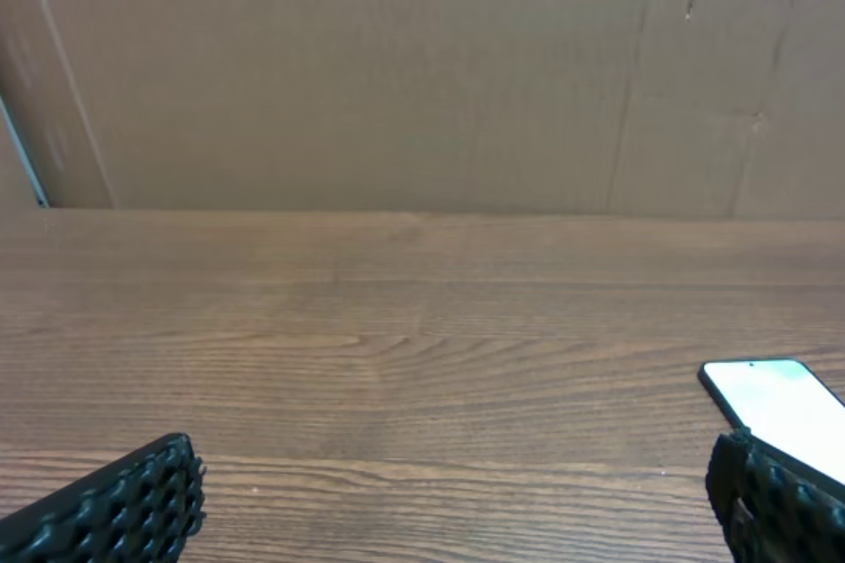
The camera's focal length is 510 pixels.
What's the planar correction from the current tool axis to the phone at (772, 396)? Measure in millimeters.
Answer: 216 millimeters right / 142 millimeters down.
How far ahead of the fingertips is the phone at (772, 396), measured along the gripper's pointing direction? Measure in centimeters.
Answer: 19.5 centimeters.
